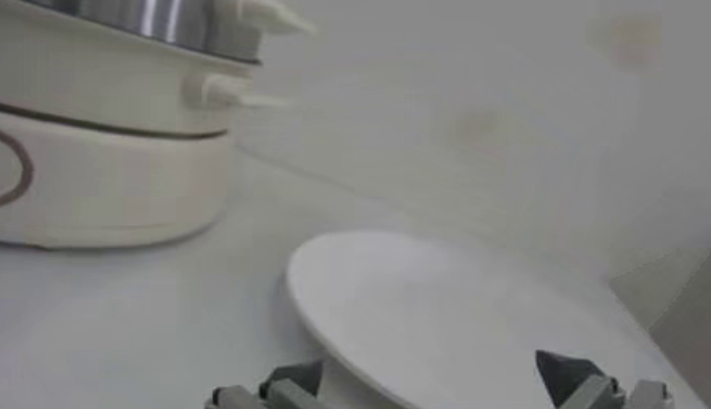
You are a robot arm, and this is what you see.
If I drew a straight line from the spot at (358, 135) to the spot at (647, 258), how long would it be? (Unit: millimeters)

About 446 mm.

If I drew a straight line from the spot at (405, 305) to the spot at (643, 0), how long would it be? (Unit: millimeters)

About 516 mm.

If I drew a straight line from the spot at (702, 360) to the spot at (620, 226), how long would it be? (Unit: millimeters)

About 251 mm.

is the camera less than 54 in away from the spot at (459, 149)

Yes.

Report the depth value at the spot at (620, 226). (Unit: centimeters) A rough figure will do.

About 71 cm.

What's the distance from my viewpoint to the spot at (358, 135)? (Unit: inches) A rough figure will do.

About 29 in.

